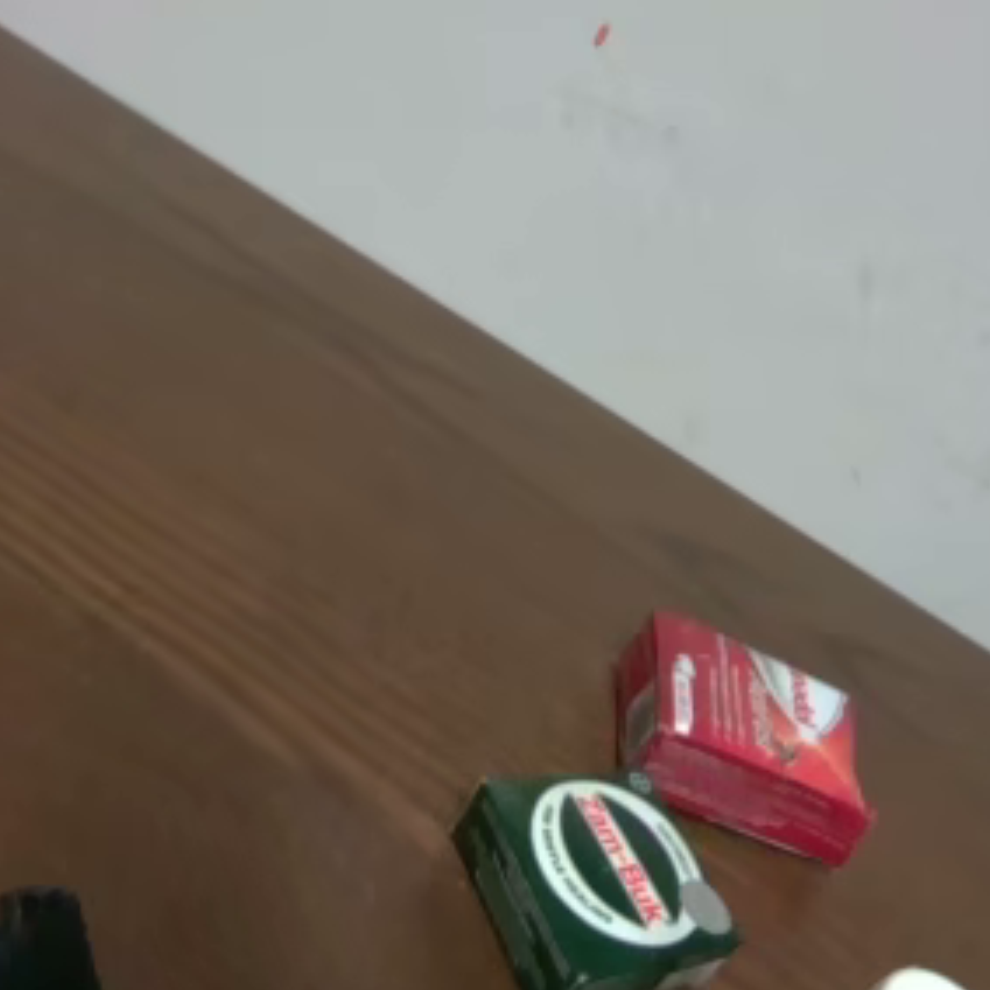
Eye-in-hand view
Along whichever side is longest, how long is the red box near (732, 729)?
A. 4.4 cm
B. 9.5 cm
B

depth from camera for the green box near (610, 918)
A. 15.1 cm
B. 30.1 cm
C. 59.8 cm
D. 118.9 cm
B

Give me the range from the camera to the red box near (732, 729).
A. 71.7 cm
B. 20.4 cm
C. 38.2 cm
C

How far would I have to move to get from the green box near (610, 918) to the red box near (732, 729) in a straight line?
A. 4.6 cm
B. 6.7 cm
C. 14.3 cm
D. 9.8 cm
D

